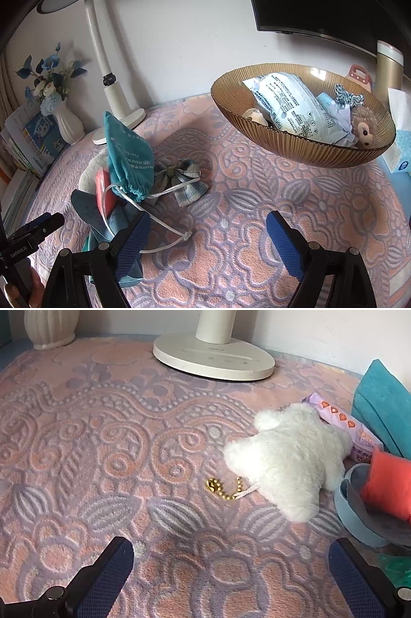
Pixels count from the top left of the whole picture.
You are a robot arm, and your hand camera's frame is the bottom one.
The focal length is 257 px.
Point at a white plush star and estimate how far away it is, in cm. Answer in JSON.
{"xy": [290, 457], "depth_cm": 16.3}
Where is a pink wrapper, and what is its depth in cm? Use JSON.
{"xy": [348, 426], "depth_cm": 19.5}
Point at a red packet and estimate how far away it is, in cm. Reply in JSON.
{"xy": [403, 488], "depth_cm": 14.6}
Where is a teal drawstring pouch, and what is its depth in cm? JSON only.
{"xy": [394, 414], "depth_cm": 17.2}
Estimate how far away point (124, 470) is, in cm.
16.4
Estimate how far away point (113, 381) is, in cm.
23.1
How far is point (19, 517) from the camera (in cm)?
11.9
